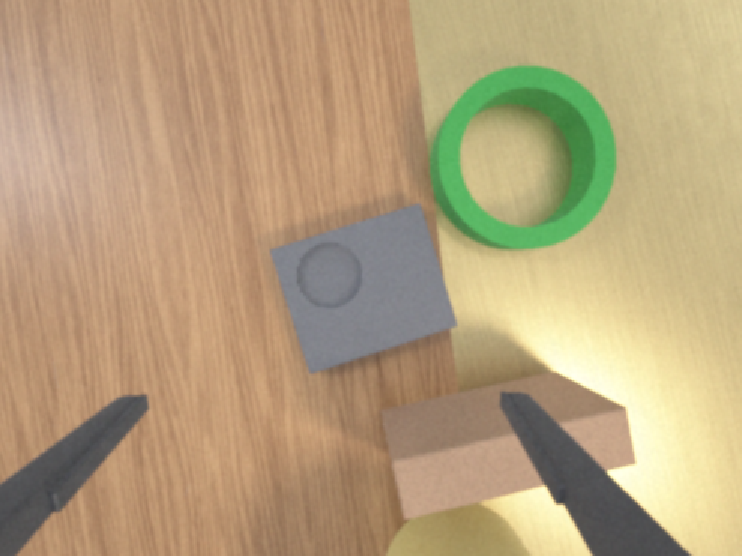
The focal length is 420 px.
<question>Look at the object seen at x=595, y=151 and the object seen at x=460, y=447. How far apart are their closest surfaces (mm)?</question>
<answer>77</answer>
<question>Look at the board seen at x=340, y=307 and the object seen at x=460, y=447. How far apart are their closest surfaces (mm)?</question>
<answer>37</answer>
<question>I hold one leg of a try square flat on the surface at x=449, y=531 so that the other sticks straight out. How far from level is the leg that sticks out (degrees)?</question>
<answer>1</answer>
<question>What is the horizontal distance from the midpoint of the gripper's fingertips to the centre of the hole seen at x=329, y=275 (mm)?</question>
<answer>31</answer>
